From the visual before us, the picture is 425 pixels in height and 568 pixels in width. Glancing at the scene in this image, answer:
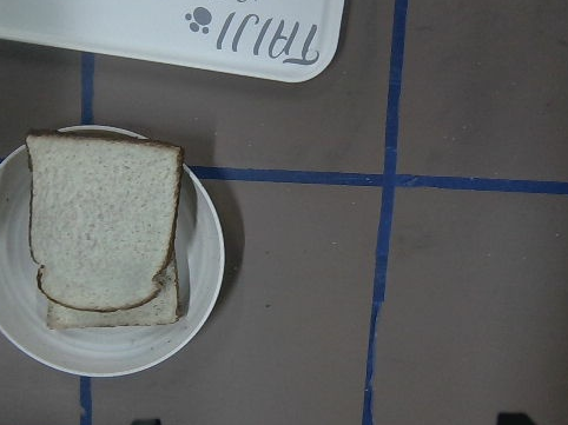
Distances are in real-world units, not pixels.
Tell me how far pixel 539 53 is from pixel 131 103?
12.80 inches

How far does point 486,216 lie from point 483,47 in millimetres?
134

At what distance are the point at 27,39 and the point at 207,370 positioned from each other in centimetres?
30.2

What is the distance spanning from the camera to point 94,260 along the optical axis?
417 millimetres

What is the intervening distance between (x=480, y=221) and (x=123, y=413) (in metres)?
0.344

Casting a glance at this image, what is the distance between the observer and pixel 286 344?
0.462m

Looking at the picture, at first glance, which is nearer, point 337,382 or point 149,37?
point 149,37

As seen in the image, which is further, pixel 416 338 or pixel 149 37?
pixel 416 338

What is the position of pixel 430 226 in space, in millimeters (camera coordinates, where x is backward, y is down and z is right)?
(-450, 12, 121)

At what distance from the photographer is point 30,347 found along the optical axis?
43.7 centimetres

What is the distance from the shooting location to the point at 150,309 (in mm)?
442

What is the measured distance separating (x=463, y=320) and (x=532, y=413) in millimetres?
105

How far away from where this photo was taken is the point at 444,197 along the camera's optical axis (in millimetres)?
448

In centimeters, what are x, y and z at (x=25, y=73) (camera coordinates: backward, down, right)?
(-43.8, -11.0, -20.5)

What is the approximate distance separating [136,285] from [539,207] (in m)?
0.330

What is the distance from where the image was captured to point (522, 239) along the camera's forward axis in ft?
1.482

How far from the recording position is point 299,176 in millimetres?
446

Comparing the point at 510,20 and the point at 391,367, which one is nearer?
the point at 510,20

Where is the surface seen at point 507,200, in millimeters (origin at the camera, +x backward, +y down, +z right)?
(-448, -10, 182)

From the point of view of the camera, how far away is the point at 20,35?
1.402ft

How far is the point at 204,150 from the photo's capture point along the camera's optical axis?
0.445 metres
